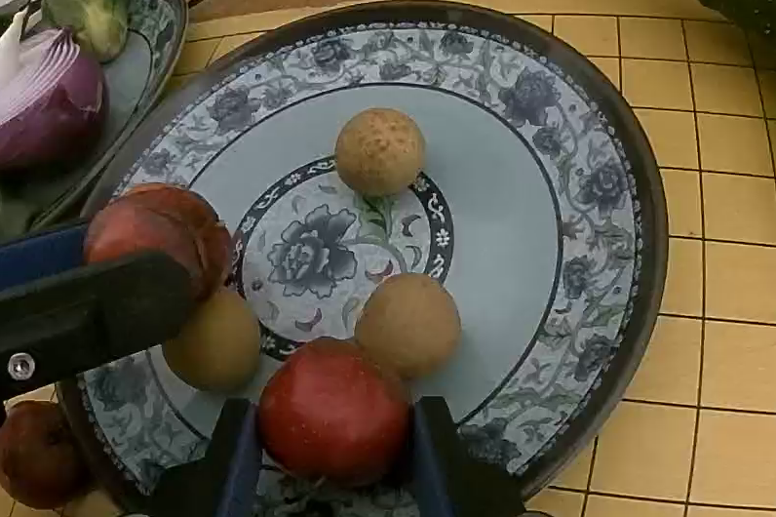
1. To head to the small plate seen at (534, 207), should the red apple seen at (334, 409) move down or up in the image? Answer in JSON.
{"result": "up"}
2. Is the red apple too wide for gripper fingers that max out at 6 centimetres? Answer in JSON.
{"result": false}
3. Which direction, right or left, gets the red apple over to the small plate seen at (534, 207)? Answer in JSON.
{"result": "right"}
